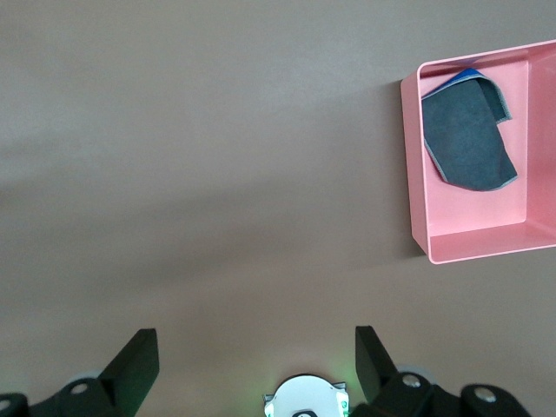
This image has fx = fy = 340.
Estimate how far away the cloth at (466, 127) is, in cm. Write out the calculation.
True size ≈ 20.8 cm
Opposite edges: (460, 73), (474, 190)
Apparent size = √((474 − 460)² + (190 − 73)²) = 118 px
Depth = focal length × true size / apparent size = 340 × 20.8 / 118 = 59.9 cm
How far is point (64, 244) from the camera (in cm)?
66.3
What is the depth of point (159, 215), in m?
0.65
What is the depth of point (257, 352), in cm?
72.0
